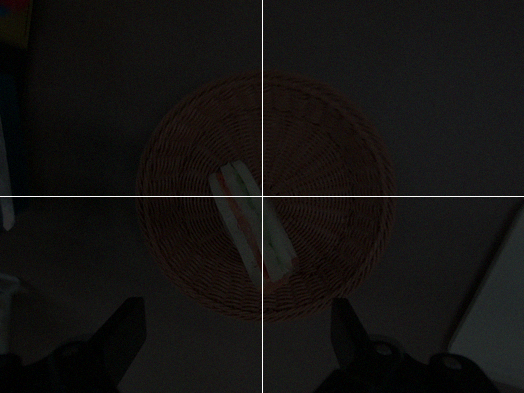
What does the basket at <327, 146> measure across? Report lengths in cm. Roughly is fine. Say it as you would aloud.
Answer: Twenty-nine centimetres
